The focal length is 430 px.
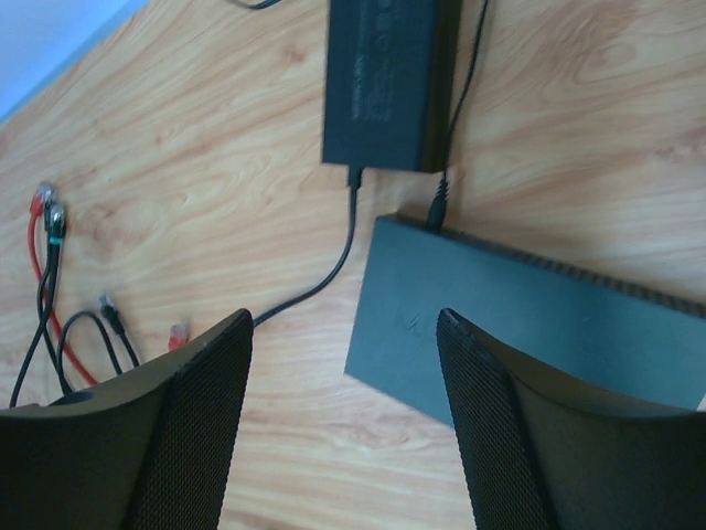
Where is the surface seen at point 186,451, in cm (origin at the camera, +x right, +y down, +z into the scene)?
(-3.4, 3.9, 8.9)

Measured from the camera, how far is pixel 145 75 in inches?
13.38

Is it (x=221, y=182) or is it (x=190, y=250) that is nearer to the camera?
(x=221, y=182)

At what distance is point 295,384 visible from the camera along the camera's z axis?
31.9 centimetres

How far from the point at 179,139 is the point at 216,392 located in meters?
0.278

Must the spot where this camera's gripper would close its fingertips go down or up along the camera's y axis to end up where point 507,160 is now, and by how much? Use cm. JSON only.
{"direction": "up", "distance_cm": 7.1}

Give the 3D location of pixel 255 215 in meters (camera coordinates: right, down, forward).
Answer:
(-0.066, -0.034, 0.307)

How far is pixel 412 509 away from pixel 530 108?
0.257m

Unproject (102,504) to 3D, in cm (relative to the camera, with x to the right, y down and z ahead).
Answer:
(-3.7, 3.6, 6.3)

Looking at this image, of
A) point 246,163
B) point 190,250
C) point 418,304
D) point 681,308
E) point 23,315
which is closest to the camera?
point 681,308

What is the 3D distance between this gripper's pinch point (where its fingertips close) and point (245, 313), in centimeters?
3.4

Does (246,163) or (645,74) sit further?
(246,163)

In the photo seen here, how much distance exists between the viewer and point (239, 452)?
0.369m

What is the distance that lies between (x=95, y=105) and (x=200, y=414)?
38.8cm

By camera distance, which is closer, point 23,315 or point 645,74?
point 645,74

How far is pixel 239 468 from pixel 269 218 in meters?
0.229

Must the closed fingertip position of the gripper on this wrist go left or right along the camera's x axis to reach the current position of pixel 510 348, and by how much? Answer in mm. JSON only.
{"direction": "right", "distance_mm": 41}

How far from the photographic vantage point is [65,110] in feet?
1.344

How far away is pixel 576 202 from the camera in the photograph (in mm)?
200

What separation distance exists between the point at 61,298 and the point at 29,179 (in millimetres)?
138

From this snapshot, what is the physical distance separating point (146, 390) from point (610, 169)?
0.664 feet

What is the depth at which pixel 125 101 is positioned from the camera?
35.9 cm

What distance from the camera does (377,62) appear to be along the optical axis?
19.9 cm

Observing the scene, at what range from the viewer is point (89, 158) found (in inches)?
15.85

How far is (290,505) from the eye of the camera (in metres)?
0.348

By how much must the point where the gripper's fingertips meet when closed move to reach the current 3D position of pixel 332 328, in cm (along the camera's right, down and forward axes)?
(-0.9, 2.4, 14.1)

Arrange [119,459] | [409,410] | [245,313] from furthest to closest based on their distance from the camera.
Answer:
[409,410]
[245,313]
[119,459]
